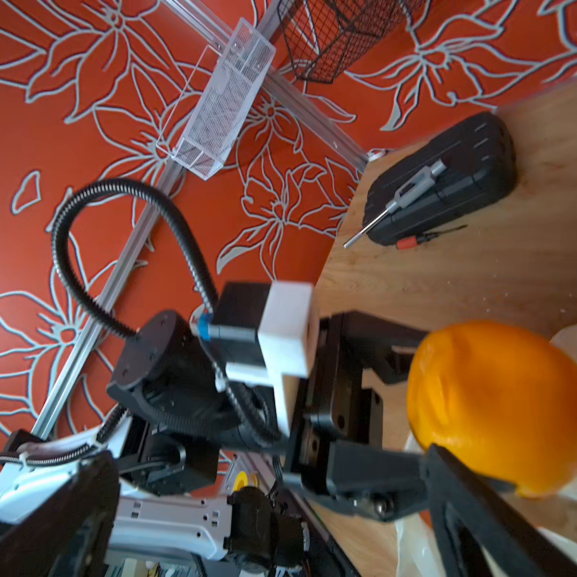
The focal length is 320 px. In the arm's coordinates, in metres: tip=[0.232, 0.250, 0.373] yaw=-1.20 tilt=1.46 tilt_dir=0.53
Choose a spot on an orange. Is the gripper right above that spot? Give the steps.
Orange: at (500, 405)
Spot straight below the gripper: right of the image
Gap right in the image ≈ 0.037 m (measured parallel to the ground, though from here the point appears left of the landing spot)
Gap up in the image ≈ 0.032 m
Image right, in the arm's axes = (cos(yaw), sin(yaw)) = (cos(-1.20), sin(-1.20)) = (0.362, -0.932)
Image up, in the arm's axes = (-sin(yaw), cos(yaw)) = (0.932, 0.362)
Move = gap right × image right + gap up × image up = 0.037 × (0.362, -0.932) + 0.032 × (0.932, 0.362) = (0.043, -0.023) m
Target = tip + move = (0.232, 0.250) + (0.043, -0.023) = (0.275, 0.227) m
Length of the move = √(0.043² + (-0.023)²) = 0.049 m
Lined up (within 0.02 m)? 0.049 ≥ 0.02, so no
